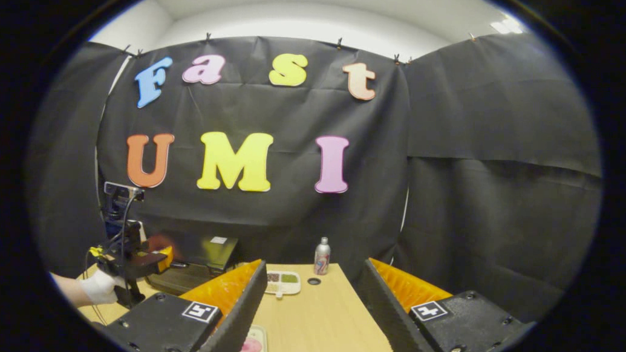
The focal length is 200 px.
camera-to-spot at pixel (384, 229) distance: 0.975 m
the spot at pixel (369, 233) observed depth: 0.959 m
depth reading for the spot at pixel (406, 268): 0.853 m
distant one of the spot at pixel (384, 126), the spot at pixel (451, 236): the spot at pixel (384, 126)
